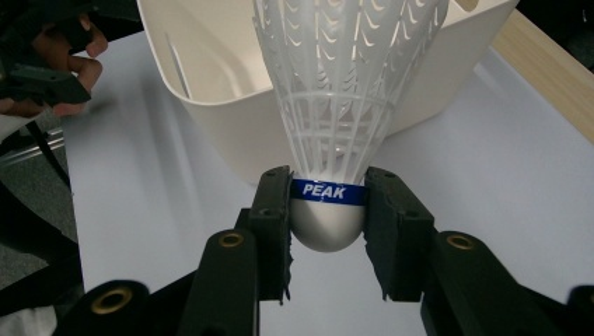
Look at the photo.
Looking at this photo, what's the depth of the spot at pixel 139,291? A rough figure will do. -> Approximately 6 cm.
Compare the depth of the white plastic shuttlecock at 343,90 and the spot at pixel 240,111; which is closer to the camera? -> The white plastic shuttlecock at 343,90.
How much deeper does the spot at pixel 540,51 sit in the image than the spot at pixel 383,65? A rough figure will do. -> Approximately 32 cm.
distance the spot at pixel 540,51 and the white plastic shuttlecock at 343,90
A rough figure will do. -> Approximately 45 cm.
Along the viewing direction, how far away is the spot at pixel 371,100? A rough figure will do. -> Approximately 7 cm.
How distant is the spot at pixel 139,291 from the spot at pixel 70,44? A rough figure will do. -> Approximately 32 cm.
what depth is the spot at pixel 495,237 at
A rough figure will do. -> Approximately 27 cm.
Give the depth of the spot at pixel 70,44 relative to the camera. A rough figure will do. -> Approximately 28 cm.
